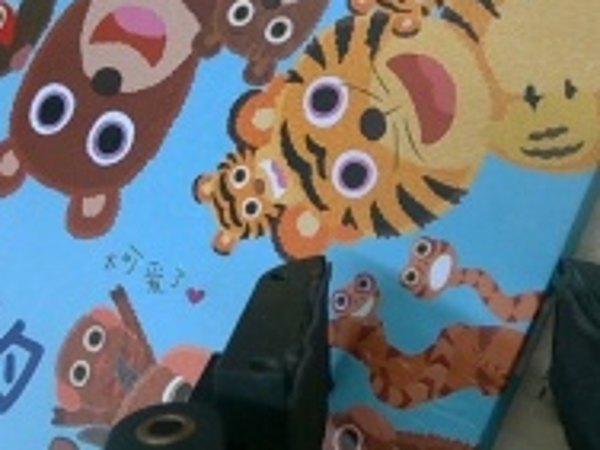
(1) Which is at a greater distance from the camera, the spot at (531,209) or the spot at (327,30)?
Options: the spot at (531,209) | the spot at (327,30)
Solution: the spot at (327,30)
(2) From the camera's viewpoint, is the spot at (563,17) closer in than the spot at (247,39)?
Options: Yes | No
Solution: Yes
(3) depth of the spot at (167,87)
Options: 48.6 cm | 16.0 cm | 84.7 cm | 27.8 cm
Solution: 16.0 cm
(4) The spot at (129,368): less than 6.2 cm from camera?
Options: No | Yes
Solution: No
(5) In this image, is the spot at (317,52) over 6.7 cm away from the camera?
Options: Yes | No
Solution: Yes
